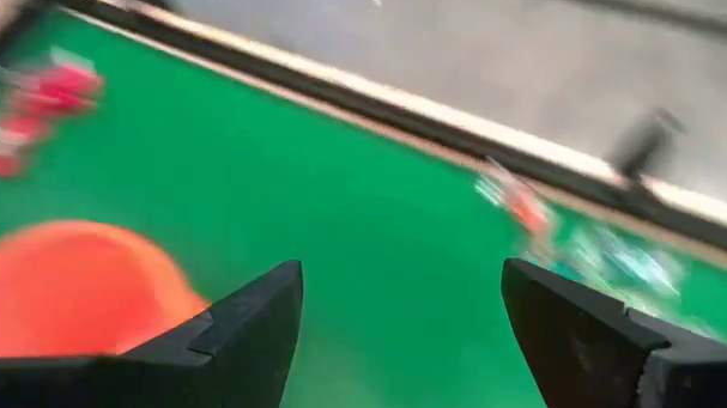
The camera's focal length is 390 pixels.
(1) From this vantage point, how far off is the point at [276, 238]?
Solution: 36.9 centimetres
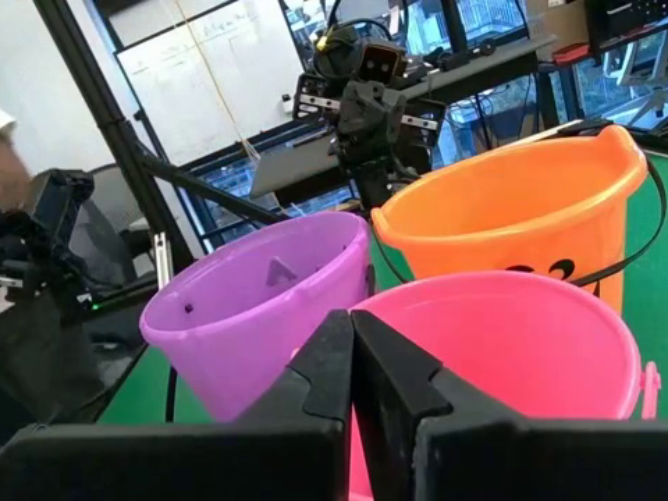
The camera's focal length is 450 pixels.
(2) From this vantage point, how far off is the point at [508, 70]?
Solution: 104.8 centimetres
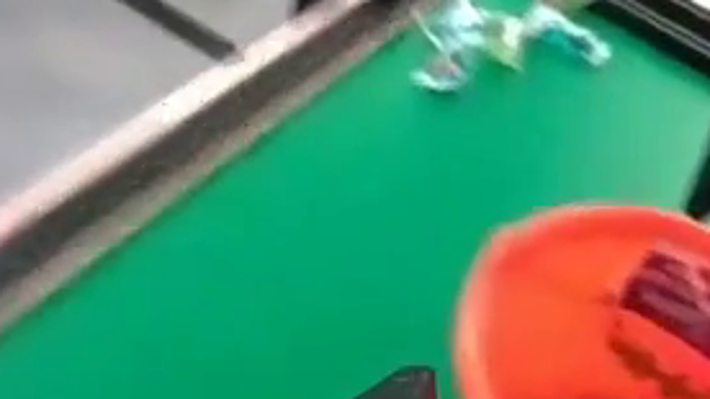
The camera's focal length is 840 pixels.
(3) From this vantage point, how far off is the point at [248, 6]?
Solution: 212.5 centimetres
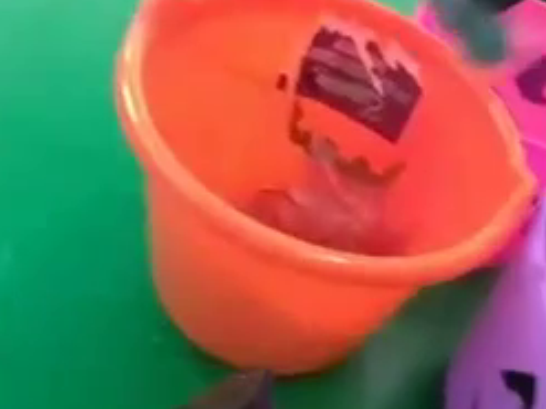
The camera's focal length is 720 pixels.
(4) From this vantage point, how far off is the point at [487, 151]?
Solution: 31.3 centimetres
